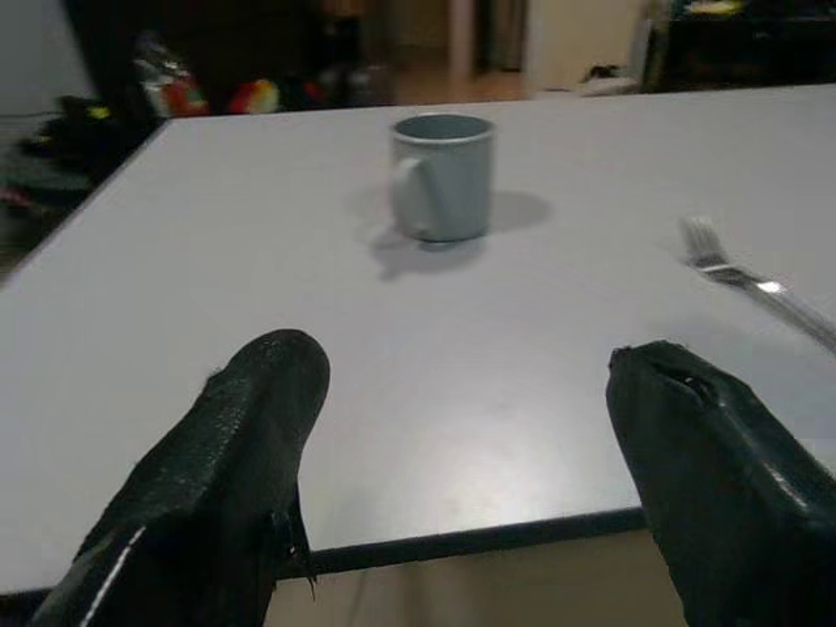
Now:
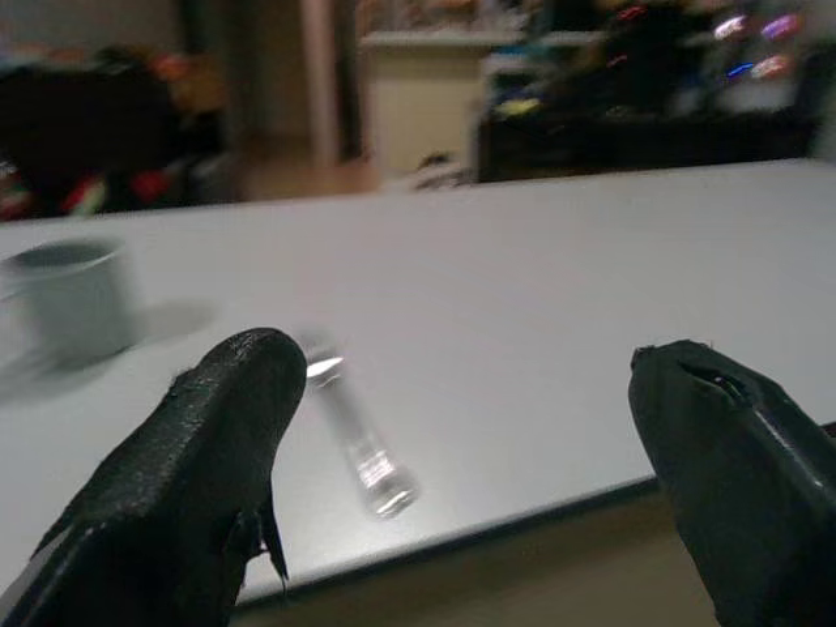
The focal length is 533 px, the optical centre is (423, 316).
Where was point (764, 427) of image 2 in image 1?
on the gripper
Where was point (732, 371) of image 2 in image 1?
on the gripper
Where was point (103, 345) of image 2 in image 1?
[465, 221]
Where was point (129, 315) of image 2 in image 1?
[483, 195]
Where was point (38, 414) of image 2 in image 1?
[439, 276]
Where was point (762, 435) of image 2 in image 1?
on the gripper
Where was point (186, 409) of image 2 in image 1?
on the gripper
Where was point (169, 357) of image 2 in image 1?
[520, 237]
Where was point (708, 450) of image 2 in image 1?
on the gripper
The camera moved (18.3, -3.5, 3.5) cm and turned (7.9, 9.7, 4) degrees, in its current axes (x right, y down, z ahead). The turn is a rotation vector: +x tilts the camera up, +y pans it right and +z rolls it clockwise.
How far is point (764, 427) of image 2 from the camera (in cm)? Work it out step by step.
In image 1: it moves with the camera, so can't triangulate
Estimated depth ≈ 6.8 cm
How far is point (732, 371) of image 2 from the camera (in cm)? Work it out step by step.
In image 1: it moves with the camera, so can't triangulate
Estimated depth ≈ 7.8 cm
